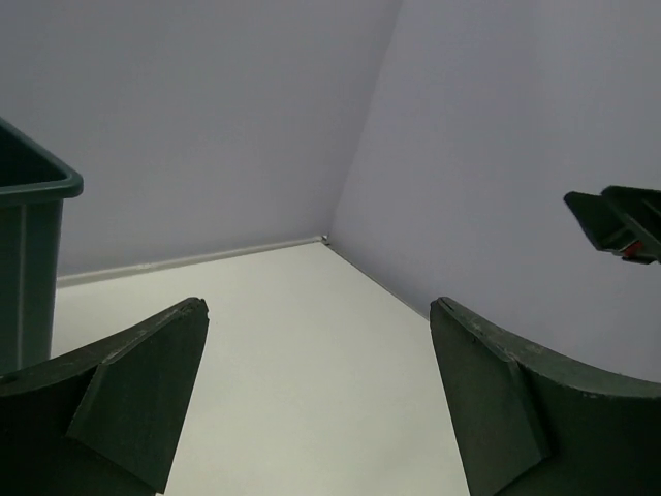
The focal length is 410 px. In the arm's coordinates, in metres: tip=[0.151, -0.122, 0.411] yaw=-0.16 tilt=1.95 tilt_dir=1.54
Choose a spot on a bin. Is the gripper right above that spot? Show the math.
Bin: pixel (39, 207)
Spot straight below the gripper: below the picture
Gap right in the picture ≈ -0.205 m
Gap up in the picture ≈ 0.167 m
Picture right, in the arm's axes = (cos(yaw), sin(yaw)) = (cos(-0.16), sin(-0.16)) = (0.987, -0.159)
Picture up, in the arm's axes = (-sin(yaw), cos(yaw)) = (0.159, 0.987)
Move = gap right × picture right + gap up × picture up = -0.205 × (0.987, -0.159) + 0.167 × (0.159, 0.987) = (-0.176, 0.197) m
Target = tip + move = (0.151, -0.122) + (-0.176, 0.197) = (-0.025, 0.075) m
Length of the move = √((-0.176)² + 0.197²) = 0.264 m
Lined up (within 0.02 m)? 0.264 ≥ 0.02, so no
